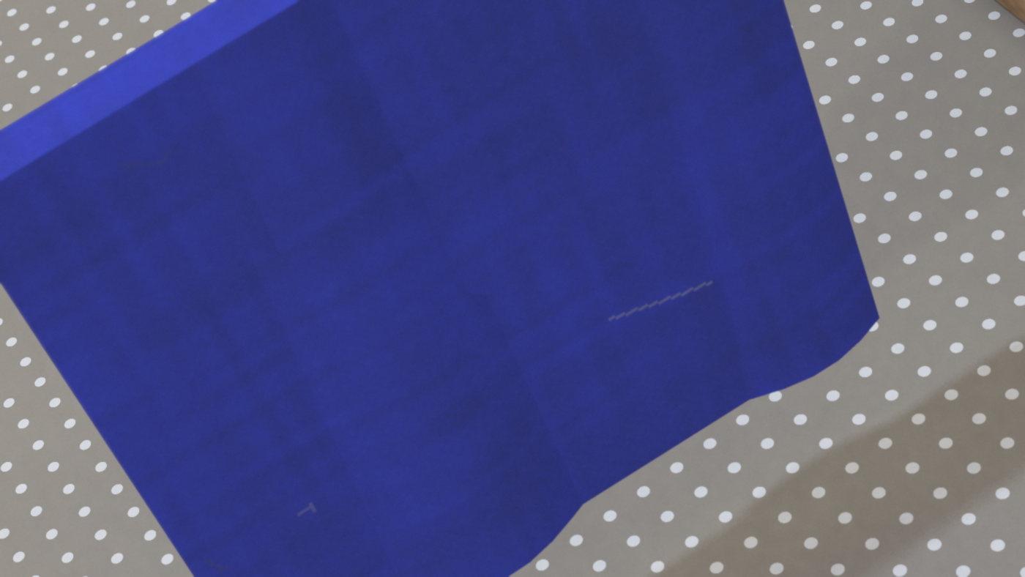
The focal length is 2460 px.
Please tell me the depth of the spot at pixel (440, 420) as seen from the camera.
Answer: 43.1 centimeters.
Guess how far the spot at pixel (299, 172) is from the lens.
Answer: 38.9 centimeters.
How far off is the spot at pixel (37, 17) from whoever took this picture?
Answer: 66.7 centimeters.
